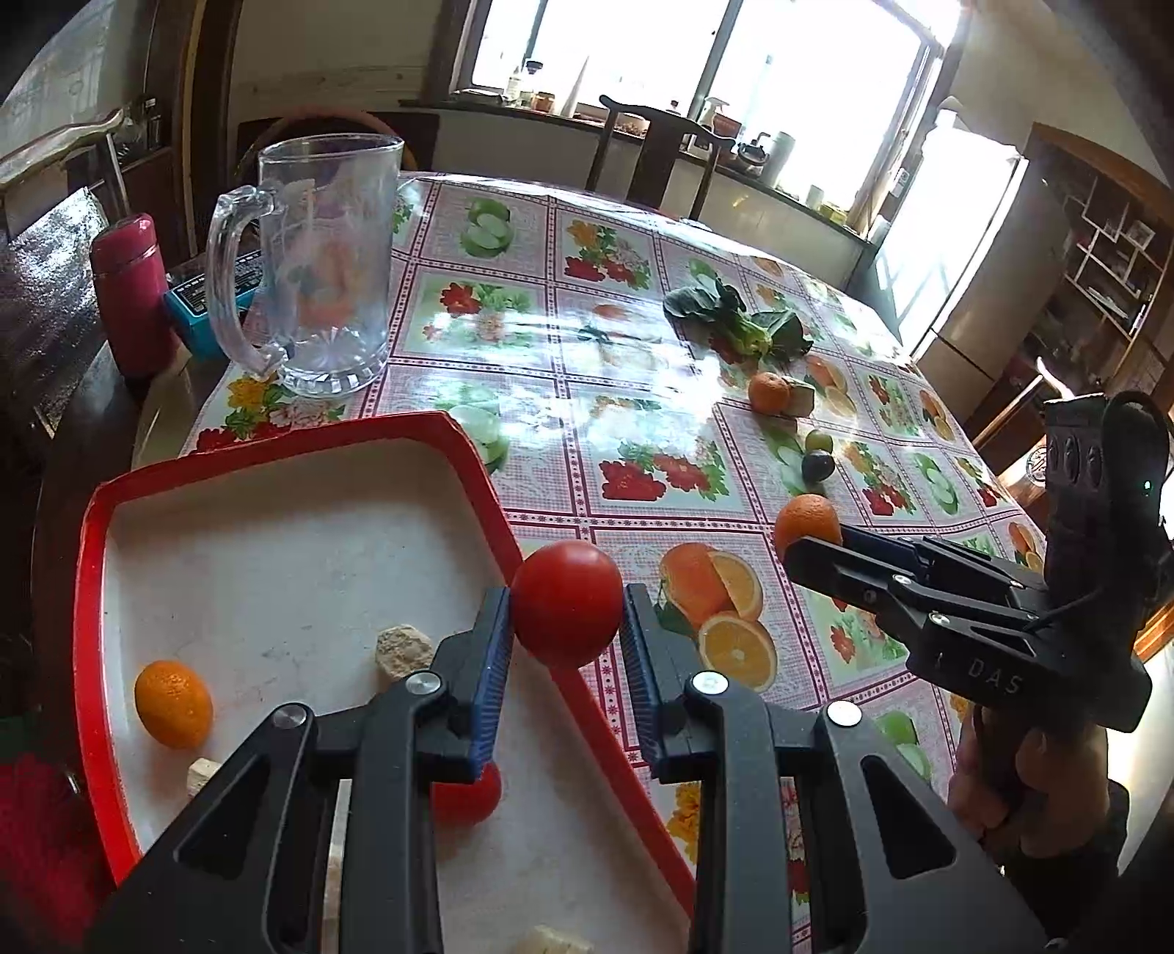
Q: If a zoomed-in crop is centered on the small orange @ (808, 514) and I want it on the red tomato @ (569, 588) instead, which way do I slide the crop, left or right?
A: left
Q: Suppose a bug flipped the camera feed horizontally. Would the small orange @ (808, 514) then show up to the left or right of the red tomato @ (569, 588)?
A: left
